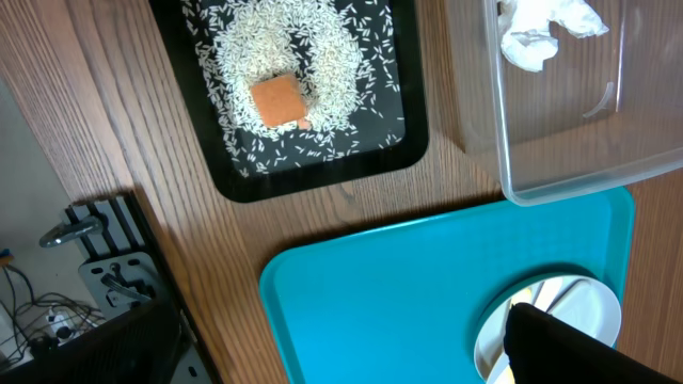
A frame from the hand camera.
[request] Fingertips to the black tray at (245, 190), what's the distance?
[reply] 9.8 inches
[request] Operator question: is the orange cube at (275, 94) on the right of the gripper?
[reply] no
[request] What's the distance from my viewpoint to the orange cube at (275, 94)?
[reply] 11.1 inches
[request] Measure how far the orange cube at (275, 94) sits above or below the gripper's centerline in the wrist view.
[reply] up 0.8 inches
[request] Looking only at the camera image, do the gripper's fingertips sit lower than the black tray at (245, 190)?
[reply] yes
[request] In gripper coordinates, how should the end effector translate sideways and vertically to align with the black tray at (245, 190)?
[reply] left 3.6 inches, down 2.7 inches
